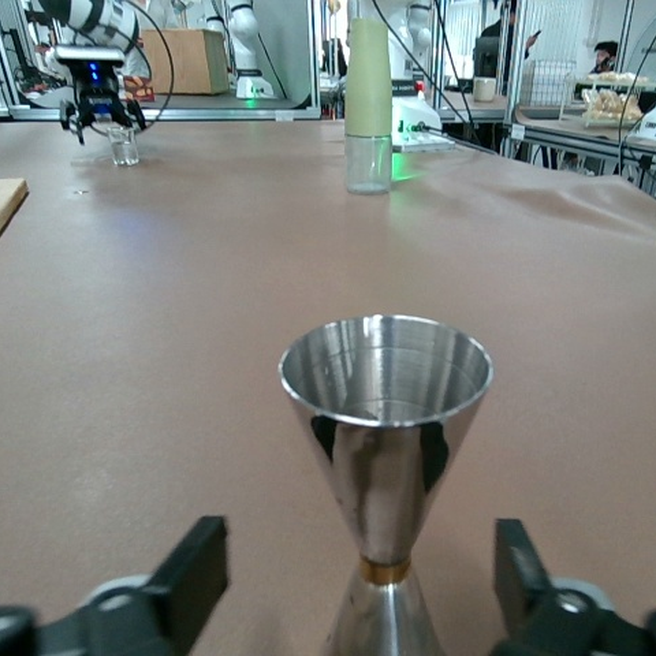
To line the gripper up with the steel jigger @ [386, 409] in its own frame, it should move 0.007 meters to the right and 0.036 meters up.
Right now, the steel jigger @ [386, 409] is 0.039 meters from the gripper tips.
